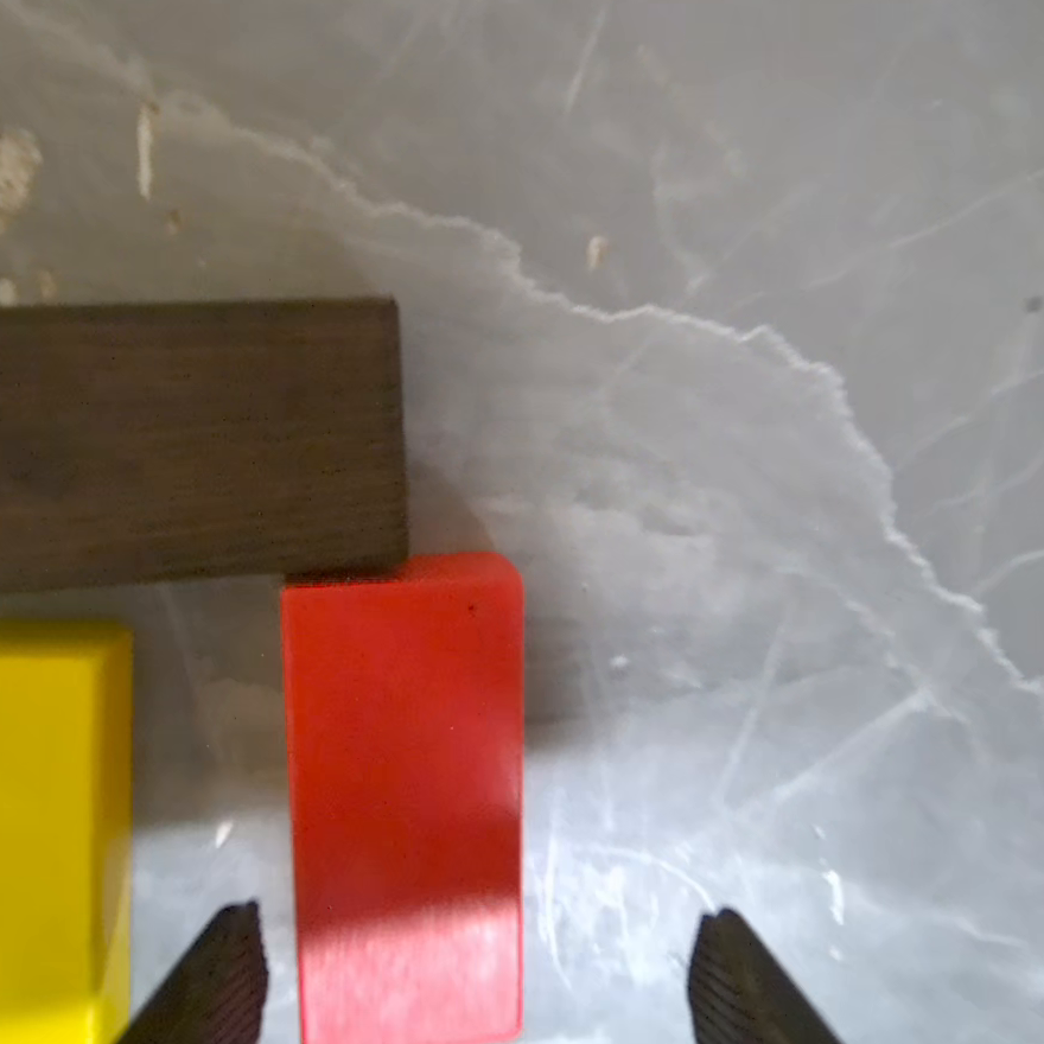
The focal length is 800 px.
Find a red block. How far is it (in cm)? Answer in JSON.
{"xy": [399, 651], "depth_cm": 9.7}
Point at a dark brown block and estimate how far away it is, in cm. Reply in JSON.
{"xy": [114, 444], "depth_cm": 8.9}
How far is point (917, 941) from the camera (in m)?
0.13
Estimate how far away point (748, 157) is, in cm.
10.9
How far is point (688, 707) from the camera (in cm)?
12.0
